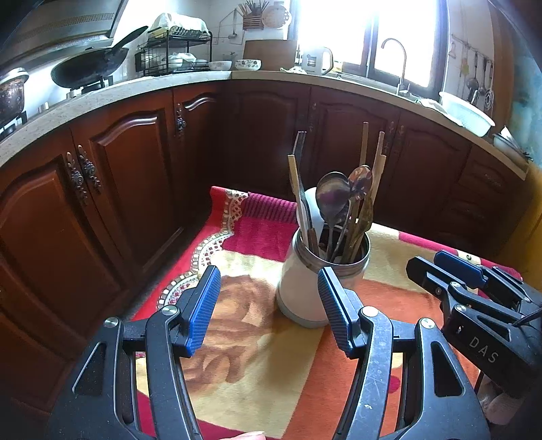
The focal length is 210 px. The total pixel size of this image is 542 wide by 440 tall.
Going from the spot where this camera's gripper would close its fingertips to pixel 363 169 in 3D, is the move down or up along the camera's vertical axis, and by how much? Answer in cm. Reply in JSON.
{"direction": "up", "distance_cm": 9.0}

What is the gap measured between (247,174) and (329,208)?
1.004m

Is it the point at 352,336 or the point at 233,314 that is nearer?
the point at 352,336

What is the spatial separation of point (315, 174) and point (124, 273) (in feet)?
3.192

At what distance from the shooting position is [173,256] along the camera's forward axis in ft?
2.983

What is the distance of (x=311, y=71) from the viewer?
1005mm

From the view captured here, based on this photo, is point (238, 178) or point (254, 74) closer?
point (254, 74)

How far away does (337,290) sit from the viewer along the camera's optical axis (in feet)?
0.312

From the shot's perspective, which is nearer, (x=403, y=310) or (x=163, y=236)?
(x=403, y=310)

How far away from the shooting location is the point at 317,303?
0.721ft

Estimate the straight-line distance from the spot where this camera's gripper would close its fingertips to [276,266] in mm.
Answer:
204

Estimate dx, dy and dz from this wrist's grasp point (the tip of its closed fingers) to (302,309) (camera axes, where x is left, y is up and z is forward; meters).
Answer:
(-0.042, -0.071, 0.105)

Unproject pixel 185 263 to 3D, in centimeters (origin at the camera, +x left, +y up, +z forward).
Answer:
(14.2, -7.1, 33.3)

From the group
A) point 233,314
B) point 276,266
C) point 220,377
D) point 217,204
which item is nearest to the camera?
point 220,377

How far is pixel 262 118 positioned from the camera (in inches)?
36.77

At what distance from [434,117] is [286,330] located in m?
0.977

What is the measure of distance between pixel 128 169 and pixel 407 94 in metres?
1.414

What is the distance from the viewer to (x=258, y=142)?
102.2 centimetres

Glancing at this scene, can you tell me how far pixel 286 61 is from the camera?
3.632 feet

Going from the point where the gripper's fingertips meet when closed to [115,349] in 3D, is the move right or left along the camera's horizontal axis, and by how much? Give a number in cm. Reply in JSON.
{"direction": "left", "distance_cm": 5.7}

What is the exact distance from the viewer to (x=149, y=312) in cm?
25.6

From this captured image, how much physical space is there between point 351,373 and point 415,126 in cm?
94.5

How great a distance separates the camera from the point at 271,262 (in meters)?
0.336

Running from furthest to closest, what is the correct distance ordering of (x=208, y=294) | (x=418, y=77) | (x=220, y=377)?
(x=418, y=77)
(x=220, y=377)
(x=208, y=294)

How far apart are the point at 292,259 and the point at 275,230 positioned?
150mm

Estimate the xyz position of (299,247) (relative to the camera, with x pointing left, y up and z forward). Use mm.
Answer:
(-32, -26, 208)

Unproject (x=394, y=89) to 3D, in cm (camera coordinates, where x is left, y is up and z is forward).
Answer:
(-83.4, 87.6, 98.8)
